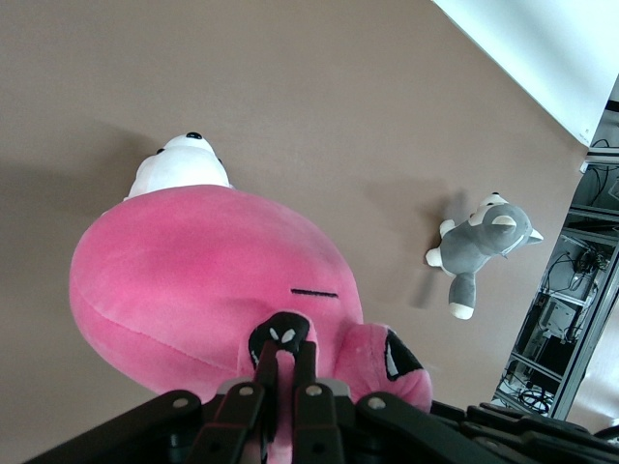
(1) what is distance of the point at (x=365, y=449) to the camera
Reply in plain English.
Solution: Somewhere near 108 millimeters.
(2) Straight-line distance, the point at (x=510, y=346) to the point at (x=388, y=274)? Reply in plain English.
Solution: Somewhere around 611 millimeters.
(3) How far is the point at (x=562, y=410) from where the picture was taken? Reply in plain English.
Solution: It's about 1540 millimeters away.
(4) Could you estimate how far the point at (x=457, y=188) is from the camera? Reply in plain English.
Solution: I'd say 819 millimeters.
(5) Can you see whether the point at (x=280, y=179) or the point at (x=510, y=346) is farther from the camera? Reply in plain English.
Solution: I think the point at (x=510, y=346).
(6) Please tell me the depth of the point at (x=426, y=155) as seen from the camera. Reply in plain English.
Solution: I'd estimate 746 millimeters.
(7) Let me know the depth of the point at (x=388, y=274). Reply in plain English.
Solution: Roughly 770 millimeters from the viewpoint.
